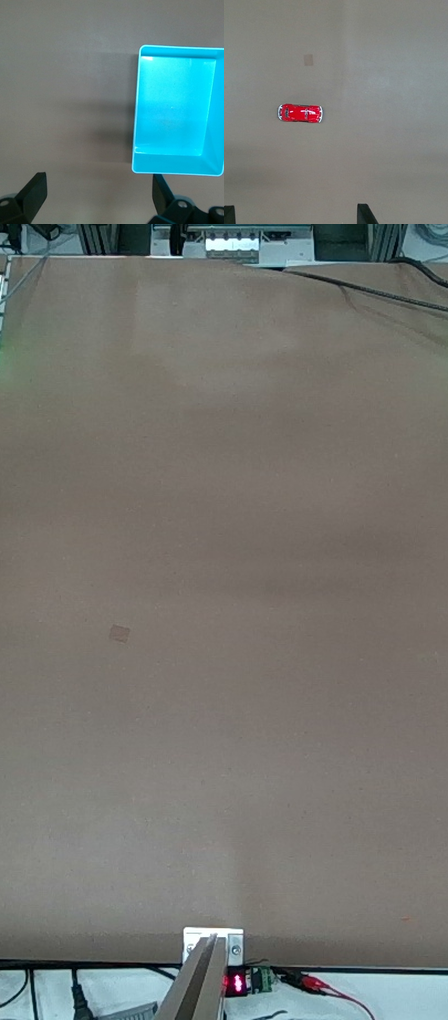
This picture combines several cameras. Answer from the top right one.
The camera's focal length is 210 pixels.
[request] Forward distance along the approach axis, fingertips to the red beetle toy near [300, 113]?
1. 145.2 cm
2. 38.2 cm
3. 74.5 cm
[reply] 2
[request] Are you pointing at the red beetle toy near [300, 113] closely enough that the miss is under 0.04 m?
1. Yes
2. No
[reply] 2
